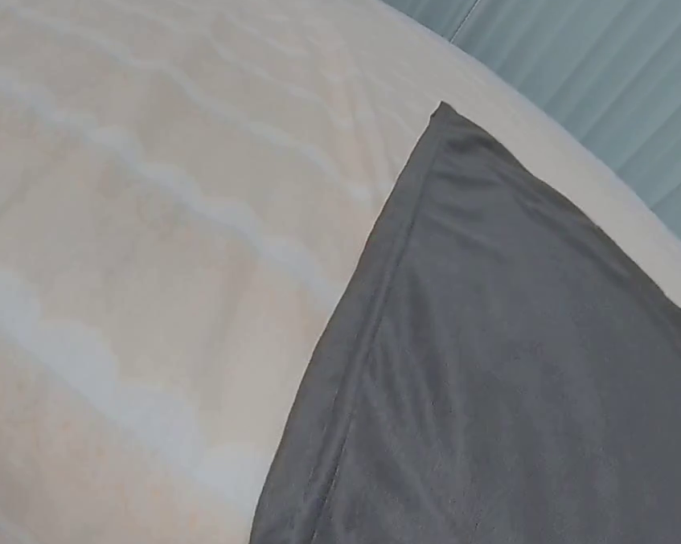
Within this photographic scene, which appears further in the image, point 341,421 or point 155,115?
point 155,115

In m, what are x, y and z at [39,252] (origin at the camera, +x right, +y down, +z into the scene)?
(-0.087, -0.011, 0.111)

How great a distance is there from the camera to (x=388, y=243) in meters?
0.188

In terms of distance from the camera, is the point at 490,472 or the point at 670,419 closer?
the point at 490,472

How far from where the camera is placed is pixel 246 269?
0.141 metres

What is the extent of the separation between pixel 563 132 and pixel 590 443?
1.133 meters

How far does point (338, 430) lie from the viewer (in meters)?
0.108

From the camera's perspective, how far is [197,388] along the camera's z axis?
0.340ft

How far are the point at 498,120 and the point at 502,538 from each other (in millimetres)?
593

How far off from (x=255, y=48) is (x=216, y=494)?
321mm

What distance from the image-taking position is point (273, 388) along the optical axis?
113 mm

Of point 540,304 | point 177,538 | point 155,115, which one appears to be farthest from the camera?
point 540,304

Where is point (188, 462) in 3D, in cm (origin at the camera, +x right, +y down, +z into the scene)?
(-3.8, 4.5, 9.1)

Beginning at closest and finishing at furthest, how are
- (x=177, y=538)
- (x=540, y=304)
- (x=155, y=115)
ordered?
(x=177, y=538) → (x=155, y=115) → (x=540, y=304)

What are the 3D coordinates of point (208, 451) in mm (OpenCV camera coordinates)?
(-34, 43, 94)

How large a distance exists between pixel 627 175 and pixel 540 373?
170.1 cm

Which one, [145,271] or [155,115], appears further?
[155,115]

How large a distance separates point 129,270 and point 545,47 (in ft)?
5.571

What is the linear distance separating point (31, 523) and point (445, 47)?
1.153 meters

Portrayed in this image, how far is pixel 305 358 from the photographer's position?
0.126 meters

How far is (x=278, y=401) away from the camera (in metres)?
0.111

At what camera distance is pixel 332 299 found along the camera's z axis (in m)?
0.150

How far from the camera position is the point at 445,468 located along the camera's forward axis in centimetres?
11.2
